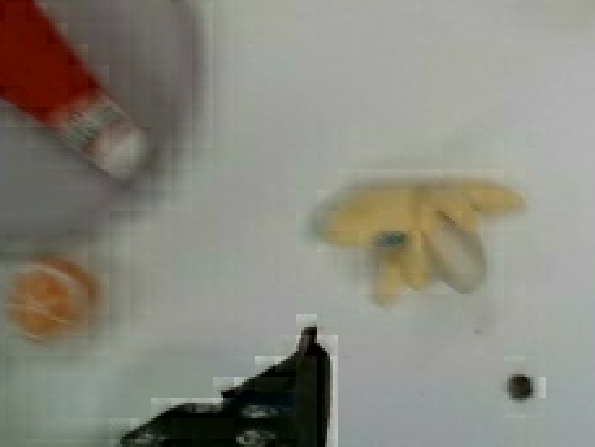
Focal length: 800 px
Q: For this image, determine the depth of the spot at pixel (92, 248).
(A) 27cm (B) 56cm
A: B
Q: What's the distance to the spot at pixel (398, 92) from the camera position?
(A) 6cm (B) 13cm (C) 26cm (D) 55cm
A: D
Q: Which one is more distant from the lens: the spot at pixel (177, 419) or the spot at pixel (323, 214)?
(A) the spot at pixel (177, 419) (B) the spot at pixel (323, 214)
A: B
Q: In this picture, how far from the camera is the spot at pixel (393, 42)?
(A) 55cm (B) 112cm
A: A
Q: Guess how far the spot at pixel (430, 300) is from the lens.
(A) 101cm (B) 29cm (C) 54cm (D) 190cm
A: C
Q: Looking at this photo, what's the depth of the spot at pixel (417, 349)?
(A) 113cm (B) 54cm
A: B
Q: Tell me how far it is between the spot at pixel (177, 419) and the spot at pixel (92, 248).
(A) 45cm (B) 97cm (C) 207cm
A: A
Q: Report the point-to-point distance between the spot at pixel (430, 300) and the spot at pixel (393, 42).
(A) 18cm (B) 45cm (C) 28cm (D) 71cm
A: A
